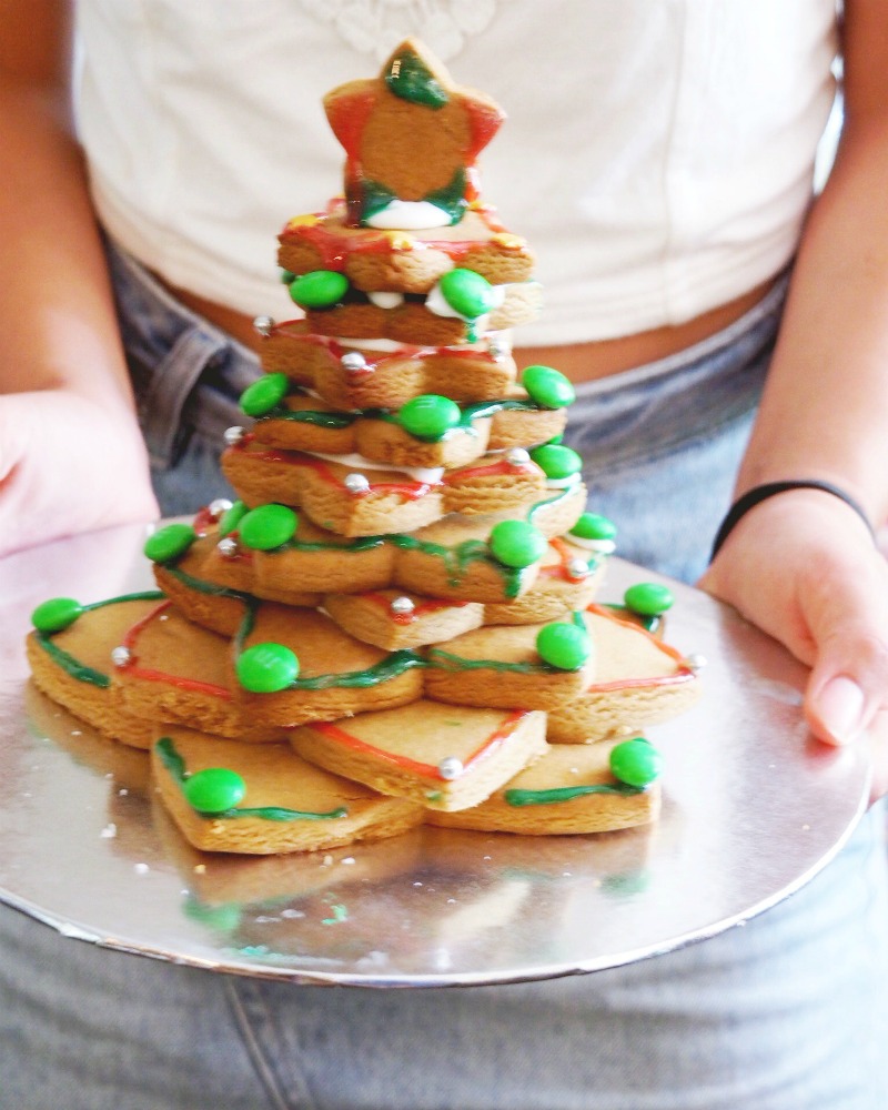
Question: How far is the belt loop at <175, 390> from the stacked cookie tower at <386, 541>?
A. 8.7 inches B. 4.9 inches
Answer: A

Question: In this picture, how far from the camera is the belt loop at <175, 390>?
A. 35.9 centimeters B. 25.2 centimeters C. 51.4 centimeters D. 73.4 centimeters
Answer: D

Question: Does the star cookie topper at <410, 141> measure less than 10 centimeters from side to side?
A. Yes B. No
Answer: A

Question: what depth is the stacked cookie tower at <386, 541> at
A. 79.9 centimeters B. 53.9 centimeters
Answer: B

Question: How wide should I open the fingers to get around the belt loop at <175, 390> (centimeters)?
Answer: 1.5 centimeters

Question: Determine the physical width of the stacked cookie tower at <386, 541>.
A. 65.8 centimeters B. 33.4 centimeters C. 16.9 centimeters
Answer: C

